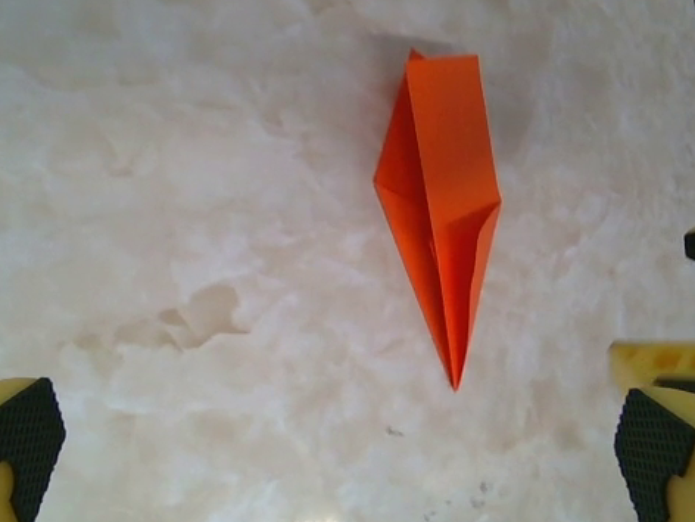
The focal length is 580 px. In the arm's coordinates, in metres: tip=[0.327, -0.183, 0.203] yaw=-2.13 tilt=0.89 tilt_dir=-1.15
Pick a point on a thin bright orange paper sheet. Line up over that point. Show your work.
Thin bright orange paper sheet: pixel (435, 180)
Spot straight below the gripper: (88, 369)
Gap right in the image ≈ 0.175 m
Gap up in the image ≈ 0.105 m
Image right, in the arm's axes = (cos(yaw), sin(yaw)) = (cos(-2.13), sin(-2.13)) = (-0.531, -0.848)
Image up, in the arm's axes = (-sin(yaw), cos(yaw)) = (0.848, -0.531)
Move = gap right · image right + gap up · image up = 0.175 · (-0.531, -0.848) + 0.105 · (0.848, -0.531) = (-0.004, -0.204) m
Target = tip + move = (0.327, -0.183) + (-0.004, -0.204) = (0.323, -0.387) m
Length of the move = √((-0.004)² + (-0.204)²) = 0.204 m
Lined up already (within 0.02 m)? 0.204 ≥ 0.02, so no
